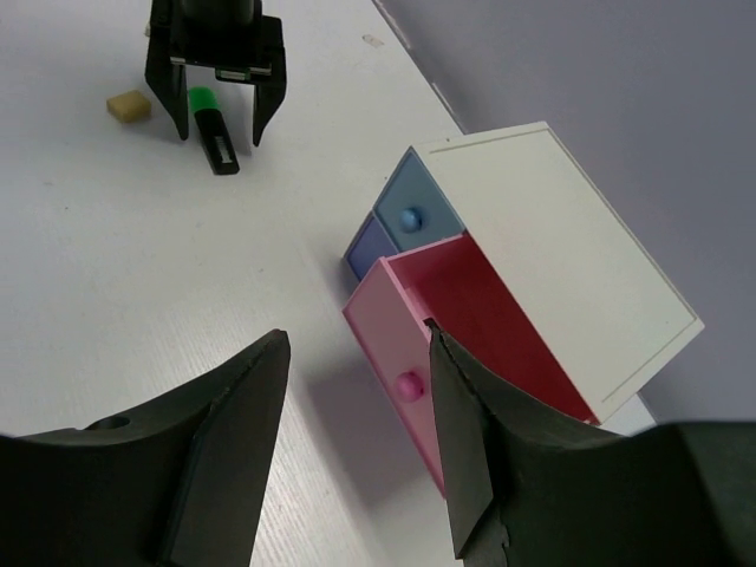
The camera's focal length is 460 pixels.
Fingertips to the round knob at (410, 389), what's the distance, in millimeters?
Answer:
about 146 mm
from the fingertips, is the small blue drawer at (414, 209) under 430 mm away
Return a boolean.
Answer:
true
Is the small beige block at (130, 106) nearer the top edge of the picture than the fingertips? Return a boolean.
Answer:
true
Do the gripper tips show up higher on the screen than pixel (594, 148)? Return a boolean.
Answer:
false
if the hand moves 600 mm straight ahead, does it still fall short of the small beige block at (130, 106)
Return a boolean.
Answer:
false
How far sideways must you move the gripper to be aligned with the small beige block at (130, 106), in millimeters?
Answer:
left: 234 mm
